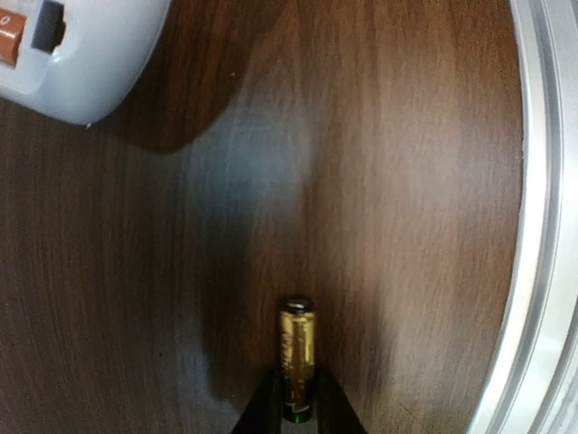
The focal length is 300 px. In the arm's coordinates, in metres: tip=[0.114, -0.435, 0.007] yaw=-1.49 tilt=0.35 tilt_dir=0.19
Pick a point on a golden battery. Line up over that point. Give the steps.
Golden battery: at (295, 369)
Going straight down, the gripper lands at: (300, 383)
Gap right in the picture ≈ -0.001 m
Gap up in the picture ≈ 0.009 m
Picture right, in the arm's axes = (cos(yaw), sin(yaw)) = (cos(-1.49), sin(-1.49)) = (0.081, -0.997)
Picture up, in the arm's axes = (-sin(yaw), cos(yaw)) = (0.997, 0.081)
Move = gap right × picture right + gap up × picture up = -0.001 × (0.081, -0.997) + 0.009 × (0.997, 0.081) = (0.009, 0.002) m
Target = tip + move = (0.114, -0.435) + (0.009, 0.002) = (0.123, -0.433) m
Length of the move = √(0.009² + 0.002²) = 0.009 m
Lined up before the move (within 0.02 m)? 0.009 < 0.02, so yes
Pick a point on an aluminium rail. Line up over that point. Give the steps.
Aluminium rail: at (533, 272)
Going straight down, the gripper lands at: (300, 383)
Gap right in the picture ≈ 0.085 m
Gap up in the picture ≈ 0.036 m
Picture right, in the arm's axes = (cos(yaw), sin(yaw)) = (cos(-1.49), sin(-1.49)) = (0.081, -0.997)
Picture up, in the arm's axes = (-sin(yaw), cos(yaw)) = (0.997, 0.081)
Move = gap right × picture right + gap up × picture up = 0.085 × (0.081, -0.997) + 0.036 × (0.997, 0.081) = (0.043, -0.082) m
Target = tip + move = (0.114, -0.435) + (0.043, -0.082) = (0.157, -0.517) m
Length of the move = √(0.043² + (-0.082)²) = 0.093 m
Lined up before the move (within 0.02 m)? 0.093 ≥ 0.02, so no
